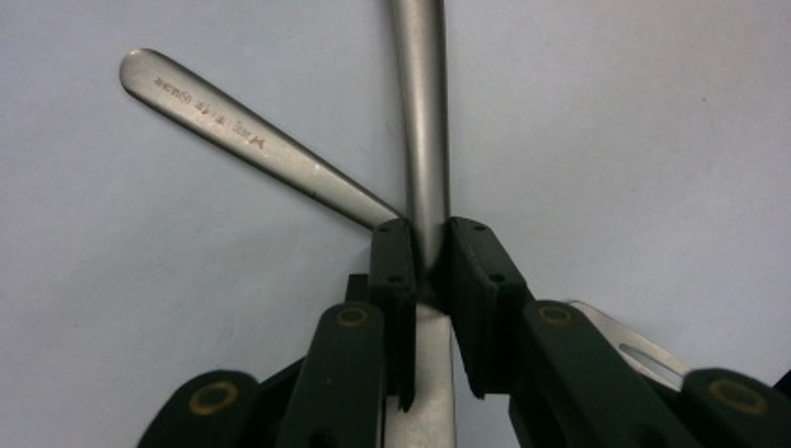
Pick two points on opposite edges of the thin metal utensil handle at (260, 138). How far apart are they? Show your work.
Actual size ≈ 1.1 cm
Edge pixels: (246, 161), (269, 124)
Size in the image = √((269 − 246)² + (161 − 124)²) = 44 px
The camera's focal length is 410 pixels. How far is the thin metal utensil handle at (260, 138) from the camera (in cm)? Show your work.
Distance from the camera = focal length × actual size ÷ size in the image = 410 × 1.1 ÷ 44 = 10.3 cm
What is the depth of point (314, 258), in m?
0.111
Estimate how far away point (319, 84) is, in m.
0.108
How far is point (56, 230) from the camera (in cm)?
9.9
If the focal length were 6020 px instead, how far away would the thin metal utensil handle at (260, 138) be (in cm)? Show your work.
Distance from the camera = focal length × actual size ÷ size in the image = 6020 × 1.1 ÷ 44 = 150.5 cm
